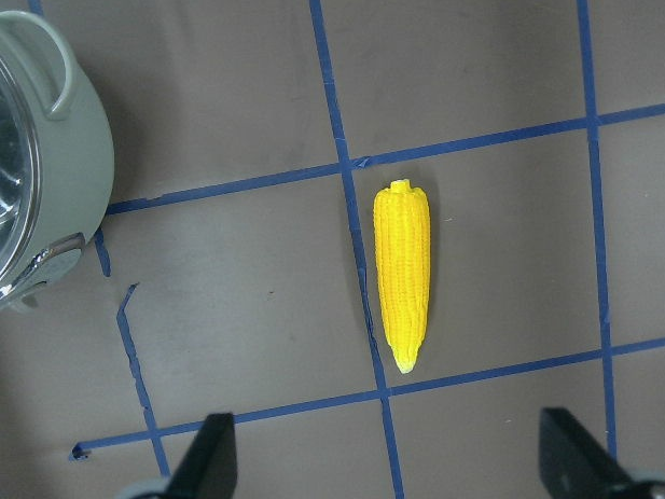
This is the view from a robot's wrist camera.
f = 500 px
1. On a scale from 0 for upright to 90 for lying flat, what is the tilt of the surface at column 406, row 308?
around 80°
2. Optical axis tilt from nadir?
around 13°
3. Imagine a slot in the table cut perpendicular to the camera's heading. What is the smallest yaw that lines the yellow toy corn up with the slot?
around 88°
